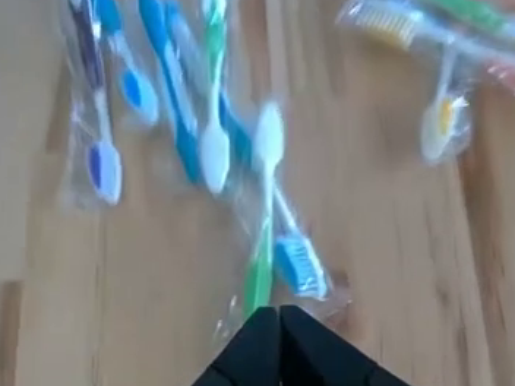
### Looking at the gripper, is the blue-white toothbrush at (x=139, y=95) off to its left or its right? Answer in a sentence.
Relative to the end effector, the blue-white toothbrush at (x=139, y=95) falls on the left.

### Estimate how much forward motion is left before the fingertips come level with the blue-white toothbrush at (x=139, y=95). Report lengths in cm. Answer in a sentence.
The along-axis distance from the fingertips to the blue-white toothbrush at (x=139, y=95) works out to 16.0 cm.

